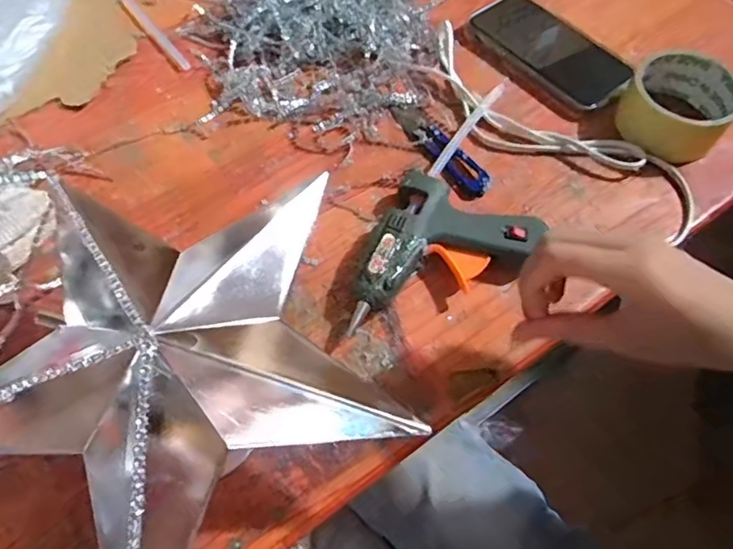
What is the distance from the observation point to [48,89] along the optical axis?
485mm

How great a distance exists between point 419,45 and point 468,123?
0.362 ft

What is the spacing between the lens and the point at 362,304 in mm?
364

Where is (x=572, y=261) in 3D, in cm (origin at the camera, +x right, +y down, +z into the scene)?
(10.3, -0.7, 27.7)

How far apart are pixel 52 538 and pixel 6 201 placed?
23.3 centimetres

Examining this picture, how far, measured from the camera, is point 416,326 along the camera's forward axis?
37.9 cm

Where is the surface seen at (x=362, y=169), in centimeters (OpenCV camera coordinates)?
(-0.3, -8.4, 44.8)

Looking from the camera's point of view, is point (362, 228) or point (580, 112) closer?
point (362, 228)

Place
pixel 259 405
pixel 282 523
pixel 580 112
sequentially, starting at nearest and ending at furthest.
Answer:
pixel 259 405, pixel 282 523, pixel 580 112

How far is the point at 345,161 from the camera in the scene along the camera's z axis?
453 mm

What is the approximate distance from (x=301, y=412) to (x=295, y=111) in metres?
0.291

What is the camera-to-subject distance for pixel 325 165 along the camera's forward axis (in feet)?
1.484

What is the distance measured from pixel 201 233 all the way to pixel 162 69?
0.603ft

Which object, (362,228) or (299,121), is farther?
(299,121)

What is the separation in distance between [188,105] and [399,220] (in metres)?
0.228

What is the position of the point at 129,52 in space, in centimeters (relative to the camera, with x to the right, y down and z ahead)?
(-21.8, -20.5, 51.1)

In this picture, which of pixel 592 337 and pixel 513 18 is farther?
pixel 513 18

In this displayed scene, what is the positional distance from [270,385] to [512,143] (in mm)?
304

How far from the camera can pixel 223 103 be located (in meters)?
0.478

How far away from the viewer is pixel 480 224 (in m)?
0.395

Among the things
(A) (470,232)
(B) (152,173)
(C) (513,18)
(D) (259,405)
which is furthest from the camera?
(C) (513,18)

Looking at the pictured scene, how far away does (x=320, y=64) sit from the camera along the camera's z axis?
502 millimetres

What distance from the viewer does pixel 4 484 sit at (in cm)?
32.0
